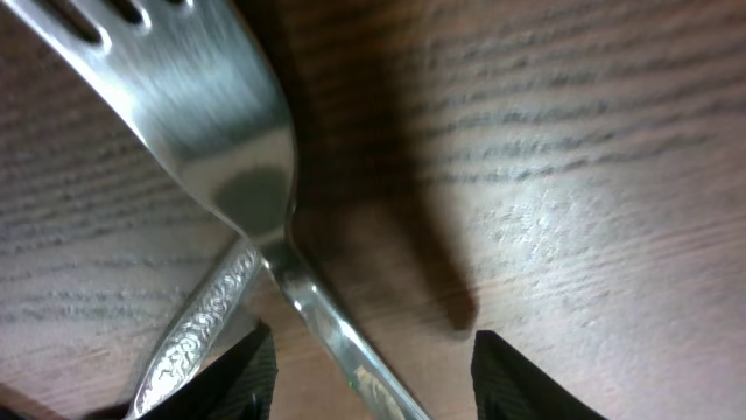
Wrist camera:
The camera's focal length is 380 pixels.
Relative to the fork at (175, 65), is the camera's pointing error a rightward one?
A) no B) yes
B)
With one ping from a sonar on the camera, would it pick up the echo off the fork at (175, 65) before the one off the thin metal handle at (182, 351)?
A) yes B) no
A)
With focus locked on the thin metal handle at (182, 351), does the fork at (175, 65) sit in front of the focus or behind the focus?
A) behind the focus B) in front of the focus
B)
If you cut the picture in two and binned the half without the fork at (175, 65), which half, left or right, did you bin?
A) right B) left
A)
